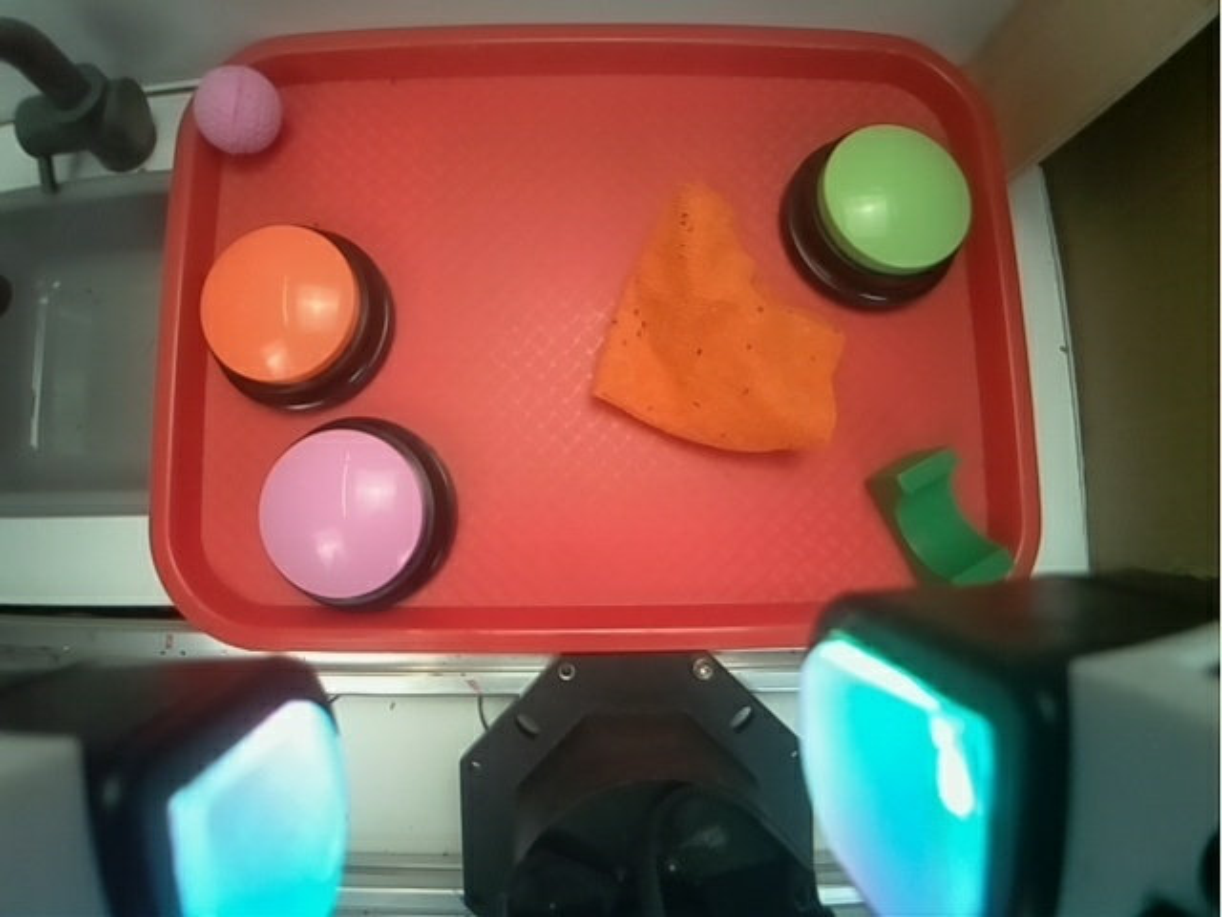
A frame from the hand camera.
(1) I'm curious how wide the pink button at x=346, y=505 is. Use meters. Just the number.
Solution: 0.071
